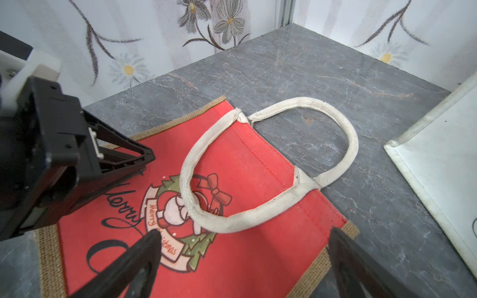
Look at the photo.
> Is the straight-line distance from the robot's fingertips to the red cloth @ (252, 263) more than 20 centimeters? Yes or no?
no
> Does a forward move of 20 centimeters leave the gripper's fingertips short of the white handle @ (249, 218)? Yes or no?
no
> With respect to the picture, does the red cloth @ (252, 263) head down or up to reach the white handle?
up
